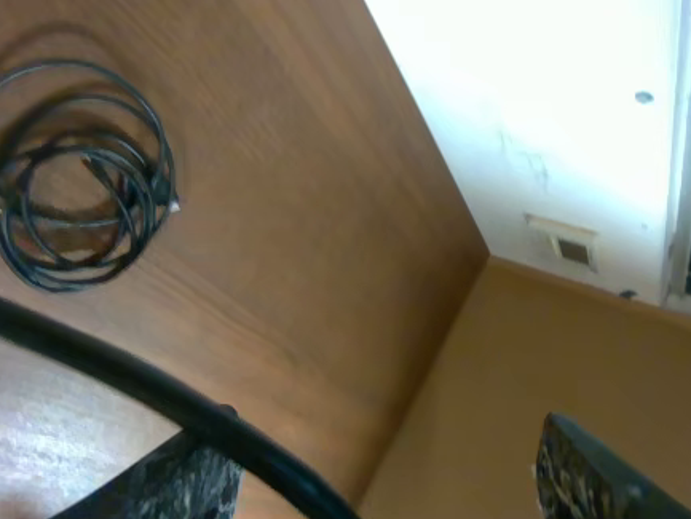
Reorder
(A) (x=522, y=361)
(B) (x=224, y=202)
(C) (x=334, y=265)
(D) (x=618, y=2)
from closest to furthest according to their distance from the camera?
1. (D) (x=618, y=2)
2. (B) (x=224, y=202)
3. (C) (x=334, y=265)
4. (A) (x=522, y=361)

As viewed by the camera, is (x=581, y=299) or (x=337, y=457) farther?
(x=581, y=299)

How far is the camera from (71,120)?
0.443m

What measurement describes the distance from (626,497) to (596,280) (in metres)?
1.032

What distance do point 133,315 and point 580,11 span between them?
0.532 metres

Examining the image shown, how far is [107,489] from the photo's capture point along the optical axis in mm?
66

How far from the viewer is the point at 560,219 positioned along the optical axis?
849mm

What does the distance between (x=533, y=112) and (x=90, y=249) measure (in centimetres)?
52.9

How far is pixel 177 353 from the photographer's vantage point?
0.593m

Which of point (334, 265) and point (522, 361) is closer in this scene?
point (334, 265)

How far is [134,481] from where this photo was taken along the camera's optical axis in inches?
2.68

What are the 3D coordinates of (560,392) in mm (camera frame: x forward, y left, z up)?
(951, -410, -253)

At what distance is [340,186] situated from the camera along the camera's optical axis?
27.82 inches

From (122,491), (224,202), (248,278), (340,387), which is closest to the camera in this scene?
(122,491)

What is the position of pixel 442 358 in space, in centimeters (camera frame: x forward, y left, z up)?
(108.9, -20.8, -21.0)

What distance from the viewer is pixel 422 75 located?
27.94 inches

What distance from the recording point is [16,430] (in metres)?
0.489

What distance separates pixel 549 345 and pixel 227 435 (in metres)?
1.030

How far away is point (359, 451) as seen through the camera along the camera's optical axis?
96.1 centimetres

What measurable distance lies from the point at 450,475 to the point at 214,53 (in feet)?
2.733

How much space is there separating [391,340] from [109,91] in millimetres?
626

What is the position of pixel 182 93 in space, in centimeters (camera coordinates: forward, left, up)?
(50.5, 15.2, 15.7)

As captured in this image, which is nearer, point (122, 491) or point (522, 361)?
point (122, 491)
